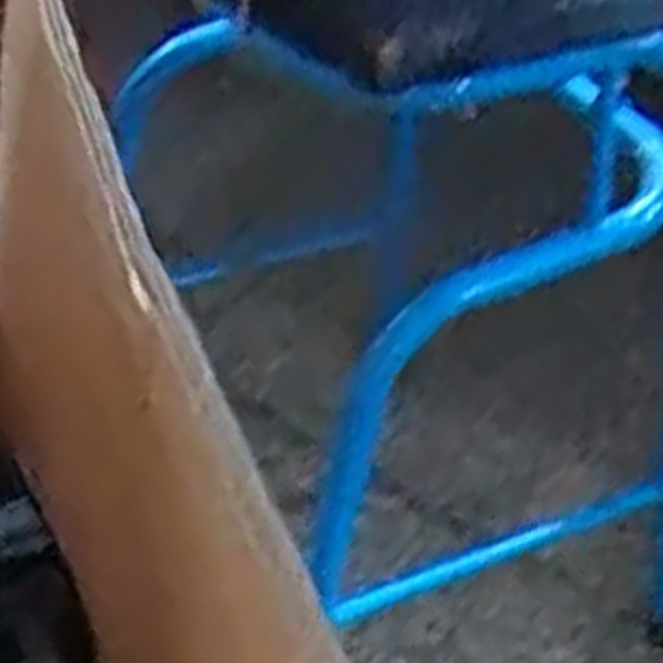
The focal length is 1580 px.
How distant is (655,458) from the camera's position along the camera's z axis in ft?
3.674

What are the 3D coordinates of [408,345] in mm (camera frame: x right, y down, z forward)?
(47, 9, 972)

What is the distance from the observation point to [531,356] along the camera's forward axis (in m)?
1.151

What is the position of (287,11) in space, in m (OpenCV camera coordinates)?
(-0.023, -0.161, 0.804)

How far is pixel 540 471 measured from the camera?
47.17 inches

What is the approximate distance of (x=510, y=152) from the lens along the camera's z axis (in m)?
1.025

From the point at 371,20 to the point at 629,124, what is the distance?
222mm

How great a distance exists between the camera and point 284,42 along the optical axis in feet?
2.650

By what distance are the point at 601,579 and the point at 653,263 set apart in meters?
0.270

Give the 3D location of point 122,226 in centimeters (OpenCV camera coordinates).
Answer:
(-5.4, -2.7, 40.4)

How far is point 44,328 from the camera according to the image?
52.2 centimetres

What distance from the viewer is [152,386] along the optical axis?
39.4 cm

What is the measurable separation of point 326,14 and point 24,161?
12.13 inches

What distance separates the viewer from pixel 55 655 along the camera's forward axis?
22.90 inches

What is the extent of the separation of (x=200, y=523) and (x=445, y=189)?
735mm

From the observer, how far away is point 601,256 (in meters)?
1.021
